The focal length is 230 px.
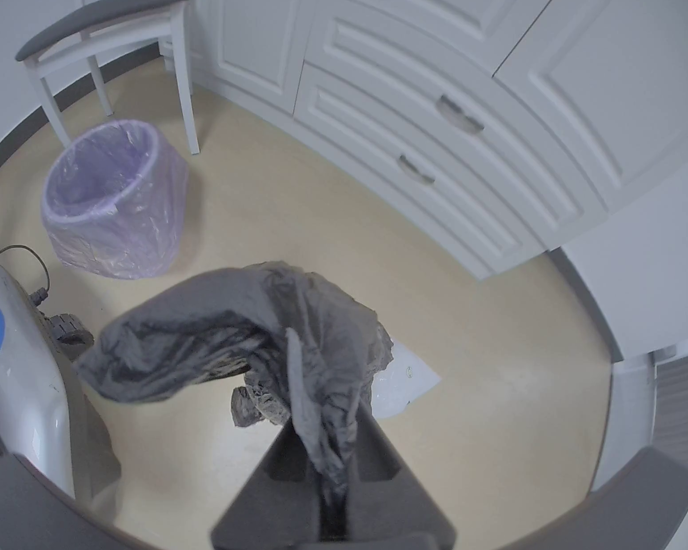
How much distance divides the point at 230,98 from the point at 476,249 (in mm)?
977

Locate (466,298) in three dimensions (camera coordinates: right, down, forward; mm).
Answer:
(404, 77, 715)

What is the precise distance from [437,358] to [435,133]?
563mm

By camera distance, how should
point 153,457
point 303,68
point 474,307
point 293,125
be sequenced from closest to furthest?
point 153,457, point 303,68, point 293,125, point 474,307

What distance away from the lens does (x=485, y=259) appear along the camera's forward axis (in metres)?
0.633

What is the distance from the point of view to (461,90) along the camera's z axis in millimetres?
355

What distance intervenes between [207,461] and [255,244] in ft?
1.587

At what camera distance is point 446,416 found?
0.540 meters

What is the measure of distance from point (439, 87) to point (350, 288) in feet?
1.615

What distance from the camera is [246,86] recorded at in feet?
1.886

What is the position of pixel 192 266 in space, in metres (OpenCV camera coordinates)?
(-0.338, -0.019, 0.451)

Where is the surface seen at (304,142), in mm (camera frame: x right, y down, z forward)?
(-121, -425, 668)

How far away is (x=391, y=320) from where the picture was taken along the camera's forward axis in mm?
581

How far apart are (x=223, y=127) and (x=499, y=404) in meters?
1.289

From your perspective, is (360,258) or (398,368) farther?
(360,258)

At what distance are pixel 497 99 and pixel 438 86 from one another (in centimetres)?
12.1

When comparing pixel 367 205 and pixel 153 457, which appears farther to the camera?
pixel 367 205

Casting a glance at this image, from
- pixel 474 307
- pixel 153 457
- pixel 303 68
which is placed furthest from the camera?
pixel 474 307

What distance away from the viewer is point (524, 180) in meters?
0.412

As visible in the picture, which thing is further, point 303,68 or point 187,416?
point 303,68

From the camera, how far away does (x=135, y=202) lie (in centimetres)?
25.1

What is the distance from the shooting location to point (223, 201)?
531mm

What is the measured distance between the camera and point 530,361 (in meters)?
0.752
